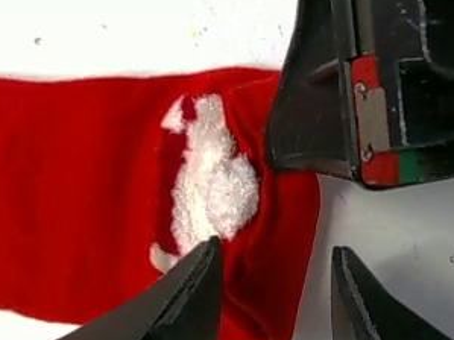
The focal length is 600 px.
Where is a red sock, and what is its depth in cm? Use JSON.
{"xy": [37, 199], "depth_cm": 19.3}
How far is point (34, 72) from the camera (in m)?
0.209
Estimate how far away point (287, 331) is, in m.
0.178
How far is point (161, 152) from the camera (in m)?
0.187
